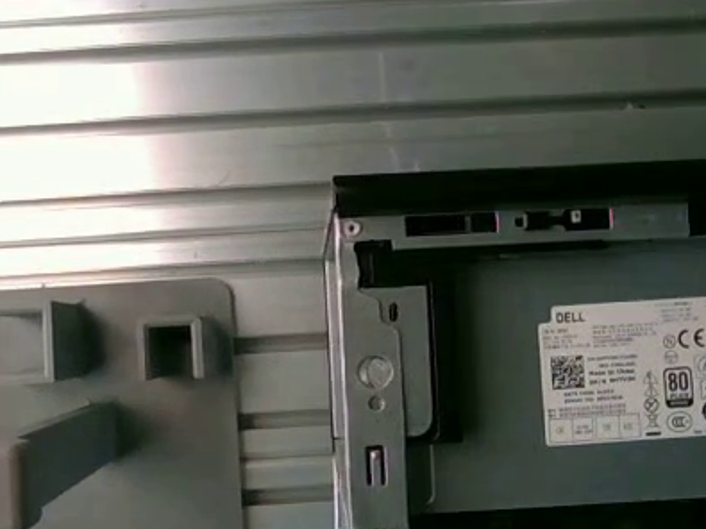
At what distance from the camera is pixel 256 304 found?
37.0 cm

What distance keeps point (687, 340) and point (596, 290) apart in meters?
0.032

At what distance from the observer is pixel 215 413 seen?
0.359 m

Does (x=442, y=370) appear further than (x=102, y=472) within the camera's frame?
No

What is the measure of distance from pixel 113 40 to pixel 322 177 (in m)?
0.134

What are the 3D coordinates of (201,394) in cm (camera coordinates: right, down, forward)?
(-7.9, 6.7, 35.9)

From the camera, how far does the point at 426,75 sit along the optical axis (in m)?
0.386

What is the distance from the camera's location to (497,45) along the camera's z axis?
390 millimetres

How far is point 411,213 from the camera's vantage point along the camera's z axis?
208mm

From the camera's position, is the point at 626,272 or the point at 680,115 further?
the point at 680,115

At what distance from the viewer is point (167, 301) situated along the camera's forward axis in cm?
36.3

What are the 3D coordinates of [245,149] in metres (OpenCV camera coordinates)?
(-0.057, -0.061, 0.377)

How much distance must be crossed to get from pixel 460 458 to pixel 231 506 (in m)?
0.183

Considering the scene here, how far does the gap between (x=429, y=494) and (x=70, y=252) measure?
244 mm

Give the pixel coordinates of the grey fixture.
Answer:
(190, 492)

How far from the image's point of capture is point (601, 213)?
0.212 metres

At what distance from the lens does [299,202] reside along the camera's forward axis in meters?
0.376

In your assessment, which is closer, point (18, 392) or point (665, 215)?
point (665, 215)
